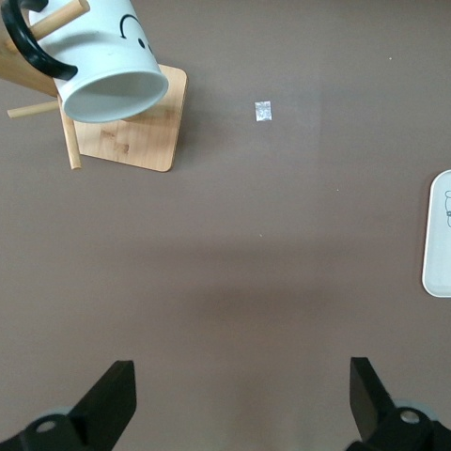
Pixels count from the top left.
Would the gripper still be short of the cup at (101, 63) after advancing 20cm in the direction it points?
no

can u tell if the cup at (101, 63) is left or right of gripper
From what I can see, left.

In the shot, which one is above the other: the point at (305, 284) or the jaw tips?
The point at (305, 284) appears above the jaw tips in the shot.

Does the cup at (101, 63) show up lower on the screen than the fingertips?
No.

